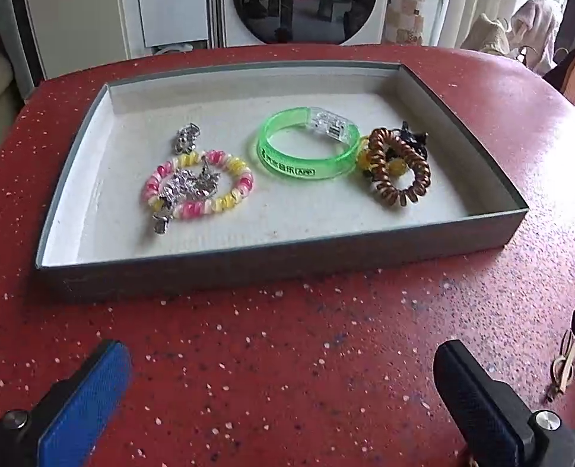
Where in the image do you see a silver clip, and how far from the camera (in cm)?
(189,186), 22.9 cm

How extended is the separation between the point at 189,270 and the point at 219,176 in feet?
0.294

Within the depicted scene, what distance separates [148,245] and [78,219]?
56 mm

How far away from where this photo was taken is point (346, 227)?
22.1cm

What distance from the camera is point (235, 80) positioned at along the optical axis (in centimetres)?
31.0

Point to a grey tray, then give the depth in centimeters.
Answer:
(278,259), 17.8 centimeters

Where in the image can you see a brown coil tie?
(403, 169)

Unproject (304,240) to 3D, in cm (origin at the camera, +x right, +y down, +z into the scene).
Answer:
(0.8, 0.3, 17.1)

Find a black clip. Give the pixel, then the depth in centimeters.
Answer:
(414,140), 25.9 centimeters

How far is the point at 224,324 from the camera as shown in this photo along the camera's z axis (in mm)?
180

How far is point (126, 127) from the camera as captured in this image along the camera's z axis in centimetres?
29.1

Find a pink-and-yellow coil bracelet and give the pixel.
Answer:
(242,181)

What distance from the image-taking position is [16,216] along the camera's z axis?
225 millimetres

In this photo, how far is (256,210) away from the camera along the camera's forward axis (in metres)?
0.227

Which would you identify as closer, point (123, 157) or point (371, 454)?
point (371, 454)

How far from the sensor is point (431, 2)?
1.218 m

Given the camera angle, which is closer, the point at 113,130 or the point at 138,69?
the point at 113,130

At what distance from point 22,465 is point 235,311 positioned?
140 millimetres

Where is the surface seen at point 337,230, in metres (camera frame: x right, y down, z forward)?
(0.030, -0.002, 0.219)

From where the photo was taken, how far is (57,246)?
0.176m

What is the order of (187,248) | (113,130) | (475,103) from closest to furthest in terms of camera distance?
1. (187,248)
2. (113,130)
3. (475,103)

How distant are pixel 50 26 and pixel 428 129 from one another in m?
0.937

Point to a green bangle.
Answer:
[308,151]
